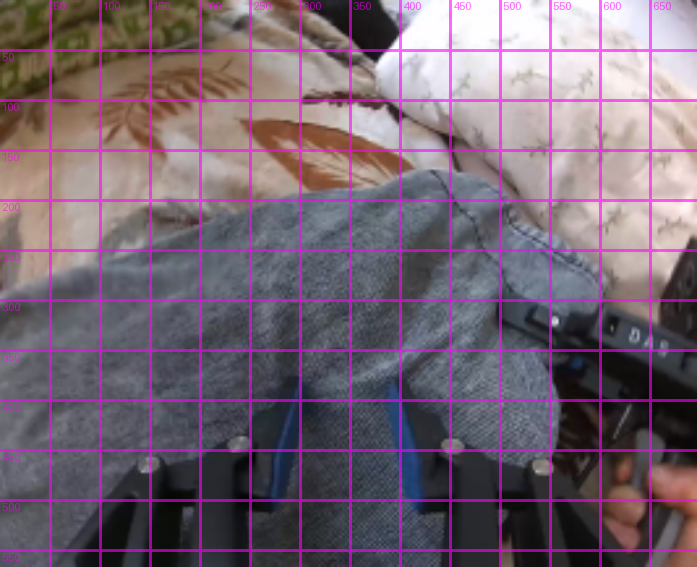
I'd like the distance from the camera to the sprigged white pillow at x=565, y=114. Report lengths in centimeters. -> 15.3 cm.
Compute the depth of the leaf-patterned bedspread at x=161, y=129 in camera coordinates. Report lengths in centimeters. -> 17.0 cm.
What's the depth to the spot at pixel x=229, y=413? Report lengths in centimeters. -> 9.6 cm.
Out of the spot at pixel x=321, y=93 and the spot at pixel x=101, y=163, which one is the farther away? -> The spot at pixel x=321, y=93.
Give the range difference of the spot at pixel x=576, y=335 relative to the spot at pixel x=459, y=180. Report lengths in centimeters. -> -8.7 cm.
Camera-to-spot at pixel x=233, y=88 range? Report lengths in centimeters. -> 22.6 cm.
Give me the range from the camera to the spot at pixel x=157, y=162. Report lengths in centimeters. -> 15.4 cm.
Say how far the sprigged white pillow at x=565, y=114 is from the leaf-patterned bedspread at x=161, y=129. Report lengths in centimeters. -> 29.2 cm.
